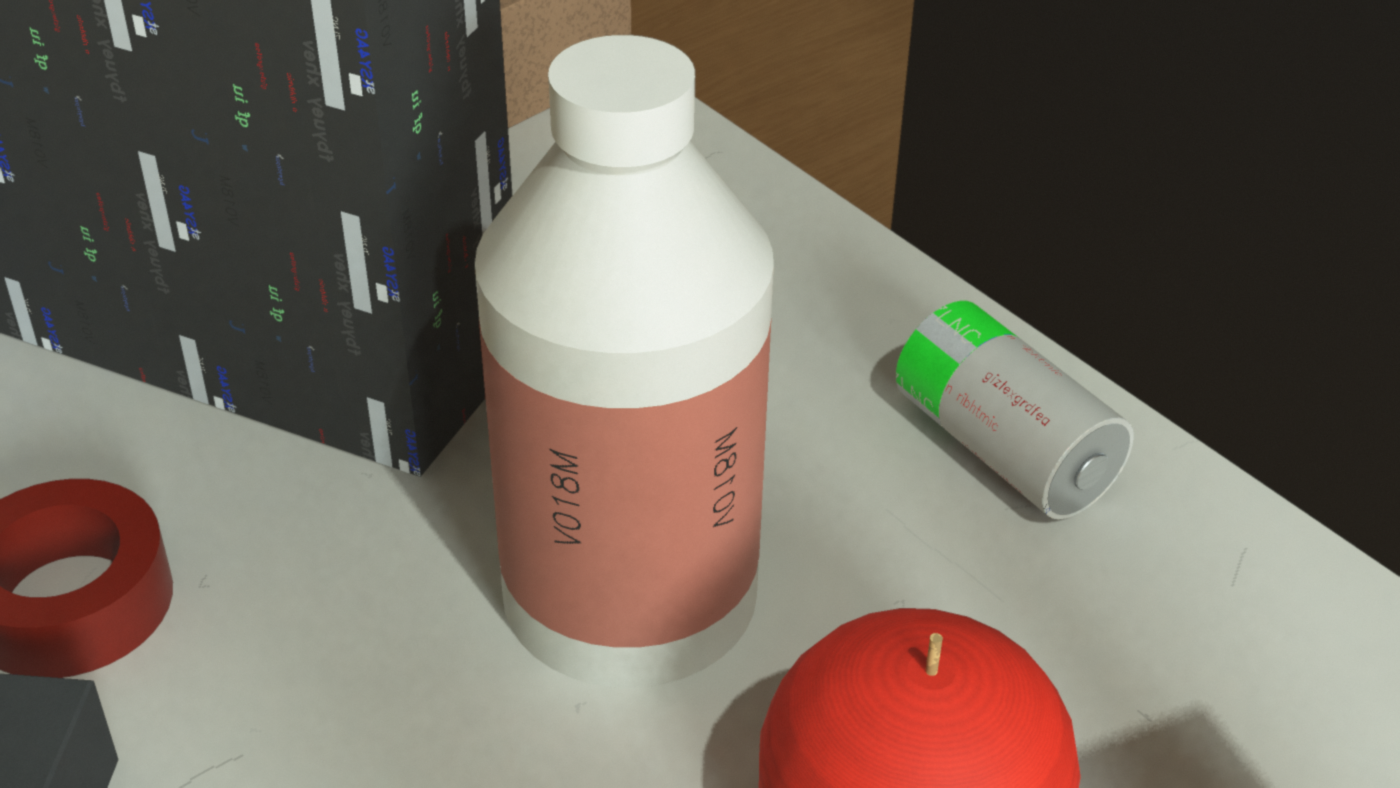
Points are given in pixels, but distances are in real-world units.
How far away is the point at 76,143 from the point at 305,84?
86 millimetres

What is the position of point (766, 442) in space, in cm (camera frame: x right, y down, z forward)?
(1.9, 1.4, 52.2)

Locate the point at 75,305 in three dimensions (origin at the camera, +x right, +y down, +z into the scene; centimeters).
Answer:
(-17.9, -2.5, 52.8)

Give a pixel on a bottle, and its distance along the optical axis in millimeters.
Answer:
[626,379], 388 millimeters

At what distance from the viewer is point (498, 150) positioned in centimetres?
49.5

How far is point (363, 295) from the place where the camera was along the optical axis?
47.2 centimetres

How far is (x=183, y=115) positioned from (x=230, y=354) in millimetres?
78

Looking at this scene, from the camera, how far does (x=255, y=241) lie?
1.566ft

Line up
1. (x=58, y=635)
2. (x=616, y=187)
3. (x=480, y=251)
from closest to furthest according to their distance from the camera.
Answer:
(x=616, y=187) < (x=480, y=251) < (x=58, y=635)

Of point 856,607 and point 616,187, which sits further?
point 856,607

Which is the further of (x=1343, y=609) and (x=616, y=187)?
(x=1343, y=609)

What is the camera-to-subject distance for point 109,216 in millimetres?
496

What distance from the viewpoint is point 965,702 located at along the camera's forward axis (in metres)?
0.37

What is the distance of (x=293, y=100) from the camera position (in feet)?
1.44

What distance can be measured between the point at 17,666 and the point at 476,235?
160 mm

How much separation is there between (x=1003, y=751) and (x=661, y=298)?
0.12 metres

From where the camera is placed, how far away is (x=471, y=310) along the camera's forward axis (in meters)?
0.51

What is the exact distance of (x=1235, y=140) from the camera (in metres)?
0.76
